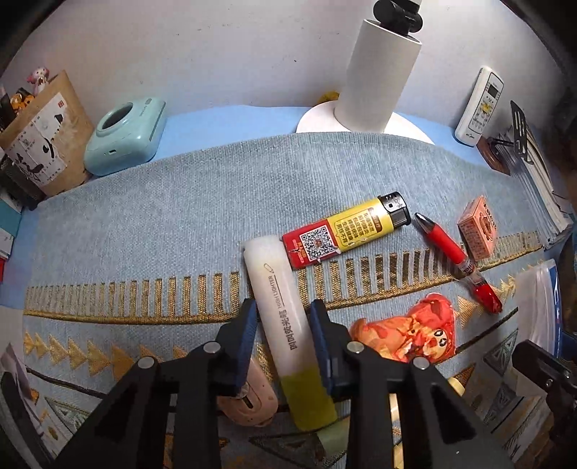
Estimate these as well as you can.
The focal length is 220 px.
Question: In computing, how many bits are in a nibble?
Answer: Four bits

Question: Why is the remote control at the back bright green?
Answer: It's white, not green.

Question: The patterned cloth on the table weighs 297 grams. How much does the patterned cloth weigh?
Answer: The patterned cloth weighs 297 grams.

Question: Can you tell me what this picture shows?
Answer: A black gripper reaches over a cloth-covered table scattered with small everyday items.

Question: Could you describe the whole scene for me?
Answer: Black gripper fingers reach in from the bottom over a grey-blue cloth with gold patterns. A pale tube, a lighter and several other small things lie on the cloth. Behind them are a white post on a round base, a mint-coloured device and a remote control against a pale wall.

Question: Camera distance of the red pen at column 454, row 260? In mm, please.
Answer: Close to 127 millimeters.

